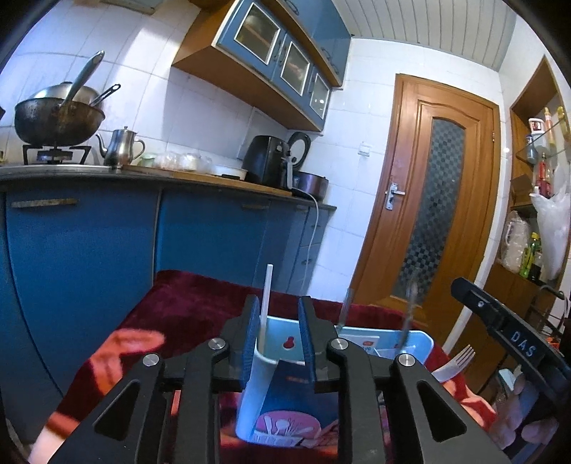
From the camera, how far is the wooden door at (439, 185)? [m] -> 1.125 meters
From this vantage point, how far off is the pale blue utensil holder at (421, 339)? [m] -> 0.195 meters
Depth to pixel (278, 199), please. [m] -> 0.886 meters
